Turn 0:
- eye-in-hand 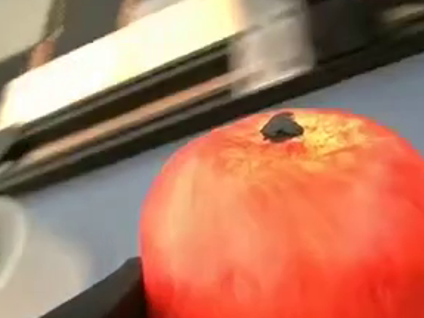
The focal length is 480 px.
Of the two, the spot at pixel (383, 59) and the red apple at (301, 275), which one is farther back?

the spot at pixel (383, 59)

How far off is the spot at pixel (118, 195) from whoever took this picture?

about 40.7cm

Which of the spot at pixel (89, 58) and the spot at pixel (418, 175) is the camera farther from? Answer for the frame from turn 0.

the spot at pixel (89, 58)

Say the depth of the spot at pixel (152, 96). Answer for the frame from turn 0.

about 43.4cm

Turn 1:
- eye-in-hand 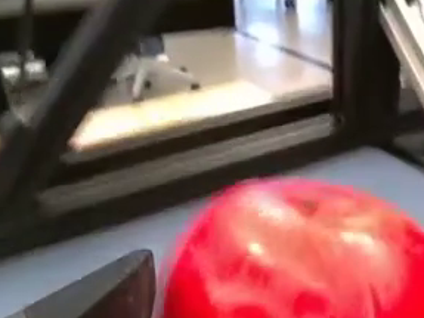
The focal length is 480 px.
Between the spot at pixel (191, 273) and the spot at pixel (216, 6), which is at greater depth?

the spot at pixel (216, 6)

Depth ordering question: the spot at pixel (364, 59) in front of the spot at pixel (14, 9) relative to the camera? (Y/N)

Y

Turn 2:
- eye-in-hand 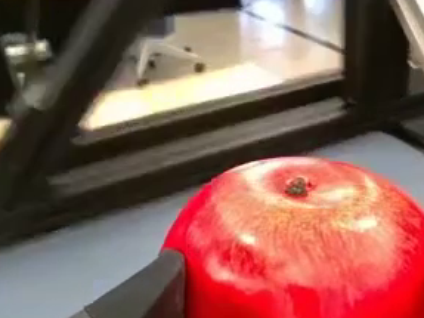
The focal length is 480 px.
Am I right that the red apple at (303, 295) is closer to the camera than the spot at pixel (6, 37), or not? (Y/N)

Y

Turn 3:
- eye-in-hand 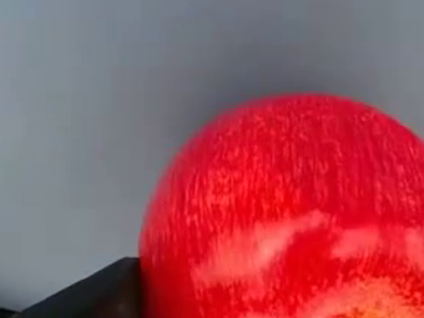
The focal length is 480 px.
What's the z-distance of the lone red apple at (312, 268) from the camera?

about 7.7cm

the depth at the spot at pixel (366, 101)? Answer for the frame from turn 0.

about 33.0cm

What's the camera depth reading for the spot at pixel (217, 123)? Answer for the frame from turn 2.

about 31.6cm

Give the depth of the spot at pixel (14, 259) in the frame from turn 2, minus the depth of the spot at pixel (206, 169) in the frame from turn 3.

13.8cm

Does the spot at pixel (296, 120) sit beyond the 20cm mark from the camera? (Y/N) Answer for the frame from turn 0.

N

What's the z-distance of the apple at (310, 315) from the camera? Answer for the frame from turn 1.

about 8.6cm

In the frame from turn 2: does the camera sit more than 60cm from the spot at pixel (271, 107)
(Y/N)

N

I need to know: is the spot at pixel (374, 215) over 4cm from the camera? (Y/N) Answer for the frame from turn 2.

Y

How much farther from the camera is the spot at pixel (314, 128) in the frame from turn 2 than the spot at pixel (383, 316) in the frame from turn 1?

20.0cm

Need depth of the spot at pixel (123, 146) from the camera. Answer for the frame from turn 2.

about 29.7cm

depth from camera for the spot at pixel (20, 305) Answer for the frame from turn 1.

about 20.8cm

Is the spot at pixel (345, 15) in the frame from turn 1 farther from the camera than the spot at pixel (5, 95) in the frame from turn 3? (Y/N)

Y

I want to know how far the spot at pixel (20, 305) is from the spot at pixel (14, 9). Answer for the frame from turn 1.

about 46.8cm

